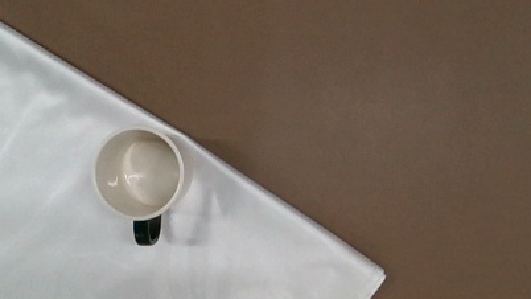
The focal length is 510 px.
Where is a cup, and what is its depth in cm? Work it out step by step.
Position in the image: (139, 168)
Edge pixels: (97, 161), (174, 201)
Size in the image = √((174 − 97)² + (201 − 161)²) = 87 px
True size ≈ 9.8 cm
Depth = focal length × true size ÷ size in the image = 510 × 9.8 ÷ 87 = 57.4 cm
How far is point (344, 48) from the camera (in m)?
0.593
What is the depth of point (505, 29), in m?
0.591
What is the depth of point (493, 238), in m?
0.595
